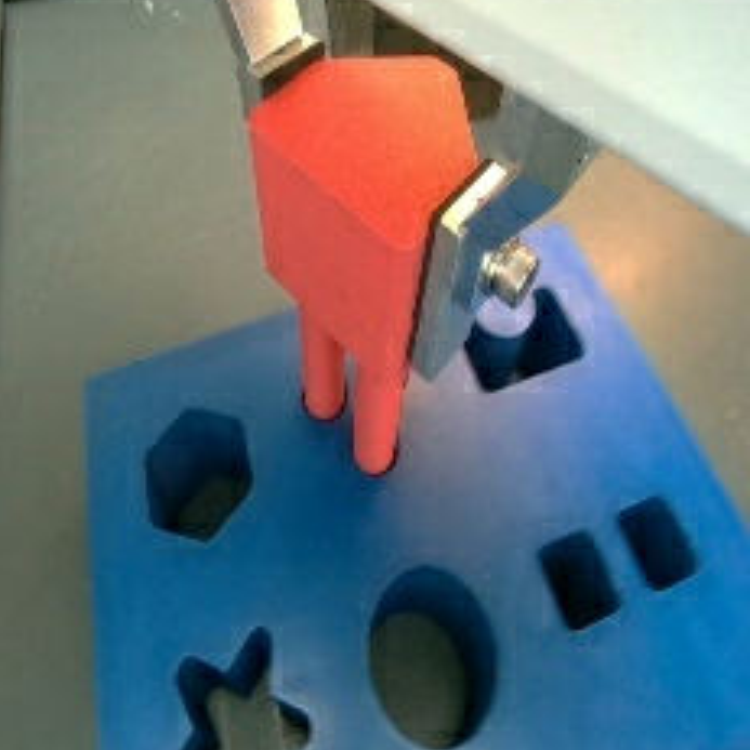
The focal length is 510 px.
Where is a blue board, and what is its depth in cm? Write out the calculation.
Position in the image: (586, 566)
Edges: (92, 504), (728, 504)
Apparent span = 728 - 92 = 636 px
Physical span ≈ 23.7 cm
Depth = focal length * physical span / apparent span = 510 * 23.7 / 636 = 19.0 cm
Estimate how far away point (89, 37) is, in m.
0.408
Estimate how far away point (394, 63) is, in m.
0.140
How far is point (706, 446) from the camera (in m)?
0.252
